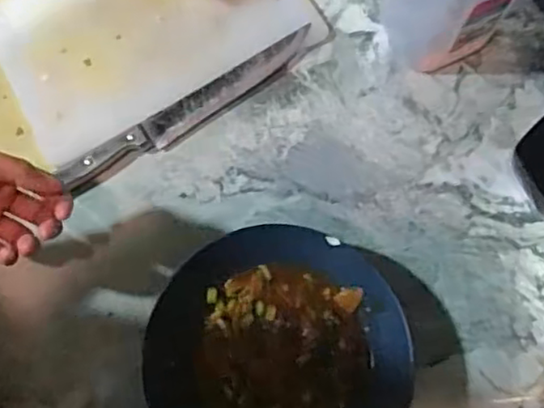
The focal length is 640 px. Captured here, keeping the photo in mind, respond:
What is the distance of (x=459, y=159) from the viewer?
1.936 feet

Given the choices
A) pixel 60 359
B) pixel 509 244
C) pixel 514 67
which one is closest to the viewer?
pixel 60 359

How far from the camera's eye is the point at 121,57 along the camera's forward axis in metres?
0.601

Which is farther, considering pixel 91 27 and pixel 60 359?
pixel 91 27

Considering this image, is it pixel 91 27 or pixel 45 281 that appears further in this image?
pixel 91 27

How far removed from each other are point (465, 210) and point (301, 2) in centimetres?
25.8

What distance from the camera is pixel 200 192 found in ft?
1.863

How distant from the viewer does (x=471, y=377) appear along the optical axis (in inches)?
20.76

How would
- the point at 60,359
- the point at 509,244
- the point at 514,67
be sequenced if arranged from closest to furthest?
the point at 60,359 < the point at 509,244 < the point at 514,67

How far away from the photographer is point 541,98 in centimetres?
61.1

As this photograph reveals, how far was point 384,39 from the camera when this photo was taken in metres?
0.630

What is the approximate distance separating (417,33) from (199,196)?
0.258 m

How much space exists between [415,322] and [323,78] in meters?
0.240

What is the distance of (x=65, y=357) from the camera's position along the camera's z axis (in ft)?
1.668

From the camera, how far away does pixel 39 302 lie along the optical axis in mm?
522

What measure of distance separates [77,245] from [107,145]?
0.300ft

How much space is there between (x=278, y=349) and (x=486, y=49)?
354mm

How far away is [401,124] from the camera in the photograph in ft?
1.961

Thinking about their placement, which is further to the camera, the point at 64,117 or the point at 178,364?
the point at 64,117

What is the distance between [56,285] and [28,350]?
0.183 ft

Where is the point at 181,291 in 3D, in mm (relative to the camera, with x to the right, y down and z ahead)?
(-74, 71, 517)

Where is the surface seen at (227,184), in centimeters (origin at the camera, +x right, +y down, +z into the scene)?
(-4.1, -1.8, 57.3)

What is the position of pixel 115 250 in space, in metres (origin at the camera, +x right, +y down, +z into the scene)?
(-0.137, 0.040, 0.548)
